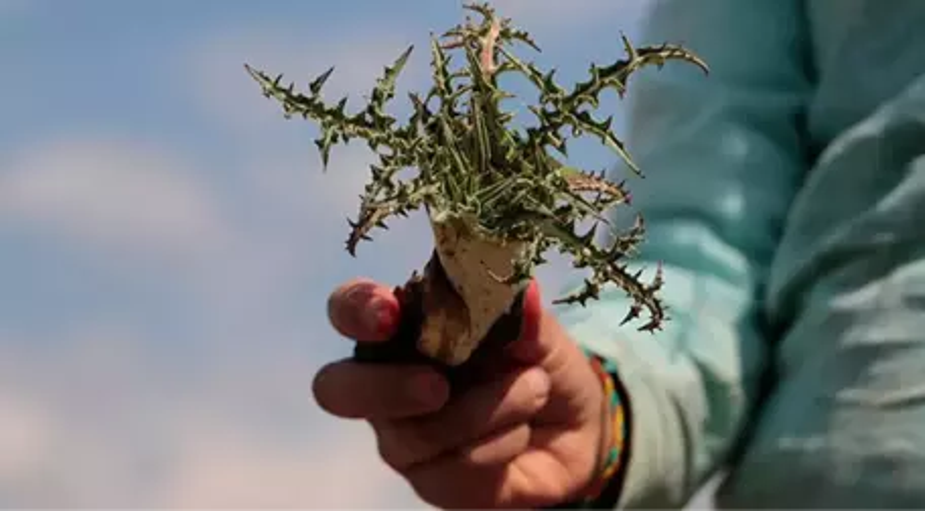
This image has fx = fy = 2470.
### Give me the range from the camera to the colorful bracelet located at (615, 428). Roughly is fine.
About 96 cm.

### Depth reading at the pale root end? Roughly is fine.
About 70 cm.

